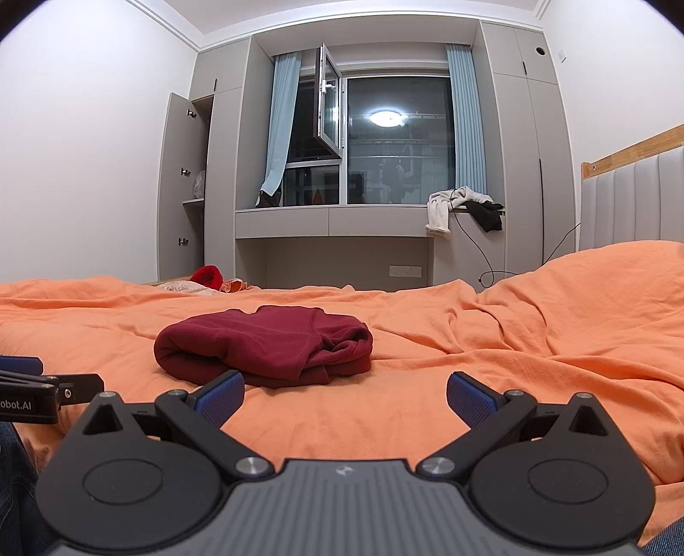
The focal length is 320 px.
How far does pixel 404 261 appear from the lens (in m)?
2.46

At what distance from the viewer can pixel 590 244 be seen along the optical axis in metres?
1.18

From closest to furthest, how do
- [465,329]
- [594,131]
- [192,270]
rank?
[465,329] < [594,131] < [192,270]

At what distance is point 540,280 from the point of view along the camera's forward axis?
0.57 m

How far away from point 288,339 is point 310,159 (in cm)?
269.5

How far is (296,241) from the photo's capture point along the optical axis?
8.461 feet

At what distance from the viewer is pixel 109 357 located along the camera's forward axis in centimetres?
31.3

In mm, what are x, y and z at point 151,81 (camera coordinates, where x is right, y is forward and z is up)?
(-1476, 1611, 1651)

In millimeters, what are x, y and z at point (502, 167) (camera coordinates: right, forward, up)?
(1017, 1781, 879)

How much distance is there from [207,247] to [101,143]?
1141 mm

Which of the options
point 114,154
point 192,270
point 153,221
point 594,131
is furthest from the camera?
point 192,270

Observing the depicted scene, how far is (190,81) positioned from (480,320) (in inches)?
115.17

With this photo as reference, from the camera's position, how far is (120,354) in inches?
13.01

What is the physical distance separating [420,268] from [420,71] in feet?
6.18

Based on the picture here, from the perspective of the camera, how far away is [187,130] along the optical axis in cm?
212.7

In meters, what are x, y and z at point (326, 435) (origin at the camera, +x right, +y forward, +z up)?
(-0.016, 0.225, -0.102)

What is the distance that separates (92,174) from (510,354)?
7.256 feet

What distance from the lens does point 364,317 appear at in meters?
0.61

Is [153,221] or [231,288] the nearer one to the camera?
[231,288]

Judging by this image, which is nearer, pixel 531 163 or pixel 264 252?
pixel 531 163

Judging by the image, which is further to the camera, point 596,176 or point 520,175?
point 520,175

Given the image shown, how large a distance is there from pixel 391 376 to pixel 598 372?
0.25 m

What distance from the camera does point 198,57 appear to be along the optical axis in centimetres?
200.8
